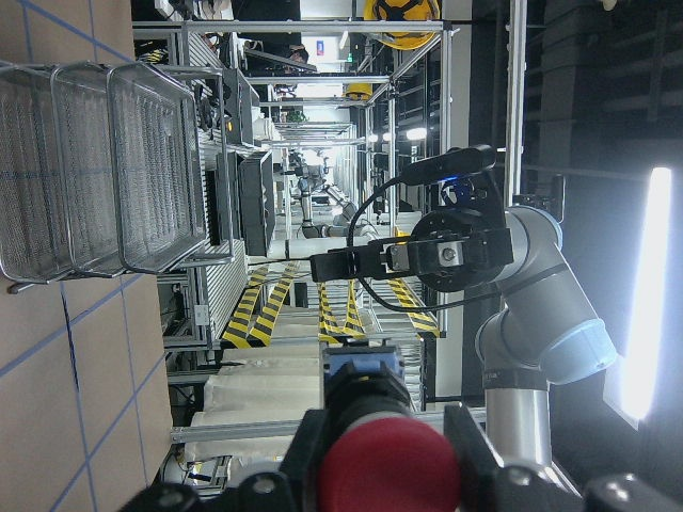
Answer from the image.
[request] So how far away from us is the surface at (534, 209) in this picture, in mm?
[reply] I'd estimate 542 millimeters.
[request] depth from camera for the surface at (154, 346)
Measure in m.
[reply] Somewhere near 1.197 meters.
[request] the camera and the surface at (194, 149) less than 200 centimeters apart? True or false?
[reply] true
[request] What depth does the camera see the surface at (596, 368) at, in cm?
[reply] 49.0 centimeters.
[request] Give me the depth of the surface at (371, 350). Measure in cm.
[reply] About 17.9 centimeters from the camera.
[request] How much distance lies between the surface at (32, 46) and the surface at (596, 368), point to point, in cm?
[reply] The distance is about 84.0 centimeters.
